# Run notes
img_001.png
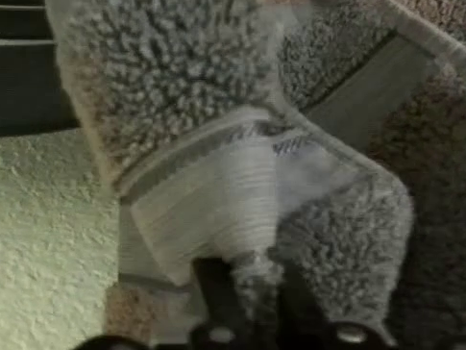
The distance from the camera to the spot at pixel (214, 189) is 16.5 cm.
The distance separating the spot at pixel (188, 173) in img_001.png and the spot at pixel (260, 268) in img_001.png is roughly 2.8 cm.
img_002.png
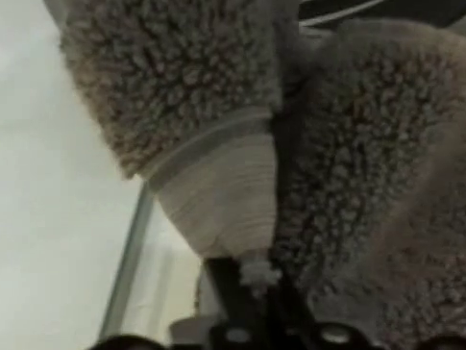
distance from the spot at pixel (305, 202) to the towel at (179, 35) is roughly 5.2 cm
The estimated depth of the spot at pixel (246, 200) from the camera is 17.4 cm.
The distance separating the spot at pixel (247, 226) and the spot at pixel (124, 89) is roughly 4.5 cm.
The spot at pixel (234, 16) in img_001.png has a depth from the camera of 17.0 cm.
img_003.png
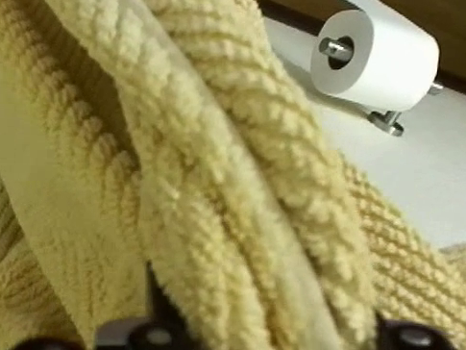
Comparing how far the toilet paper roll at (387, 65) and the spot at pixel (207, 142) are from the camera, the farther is the toilet paper roll at (387, 65).
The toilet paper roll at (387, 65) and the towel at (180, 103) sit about 70.0 cm from each other.
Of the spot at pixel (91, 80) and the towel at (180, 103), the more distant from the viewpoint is the spot at pixel (91, 80).
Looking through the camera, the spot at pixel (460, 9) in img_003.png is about 143.5 cm away.
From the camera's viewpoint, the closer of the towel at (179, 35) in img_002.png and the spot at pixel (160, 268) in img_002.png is the towel at (179, 35) in img_002.png.
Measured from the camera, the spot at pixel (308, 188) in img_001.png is 18.0 cm away.
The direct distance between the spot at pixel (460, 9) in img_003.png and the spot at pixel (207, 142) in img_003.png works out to 139.0 cm.
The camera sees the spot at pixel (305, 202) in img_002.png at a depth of 18.2 cm.
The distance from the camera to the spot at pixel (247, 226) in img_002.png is 17.2 cm.
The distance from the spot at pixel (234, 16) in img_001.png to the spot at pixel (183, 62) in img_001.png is 1.6 cm.
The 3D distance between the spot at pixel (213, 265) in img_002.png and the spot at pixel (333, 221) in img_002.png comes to 3.5 cm.
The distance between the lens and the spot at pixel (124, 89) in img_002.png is 17.2 cm.
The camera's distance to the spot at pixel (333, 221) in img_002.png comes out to 18.3 cm.
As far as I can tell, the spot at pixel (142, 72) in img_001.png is 16.5 cm from the camera.
